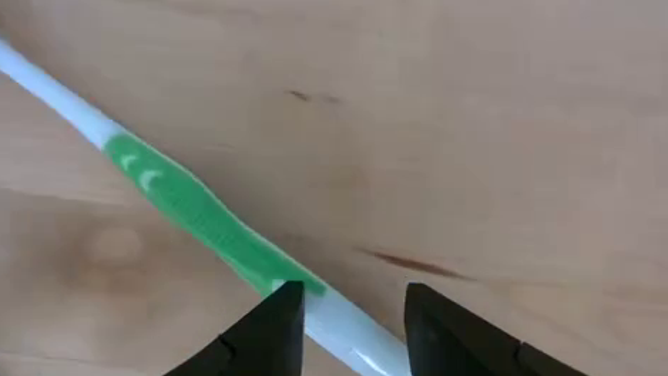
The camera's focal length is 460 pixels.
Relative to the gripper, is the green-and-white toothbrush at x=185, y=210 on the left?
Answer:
yes
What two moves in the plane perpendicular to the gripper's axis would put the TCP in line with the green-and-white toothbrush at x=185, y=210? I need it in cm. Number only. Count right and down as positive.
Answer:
(-4.0, -2.0)
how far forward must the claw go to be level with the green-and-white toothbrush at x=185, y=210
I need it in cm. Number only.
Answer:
0.7
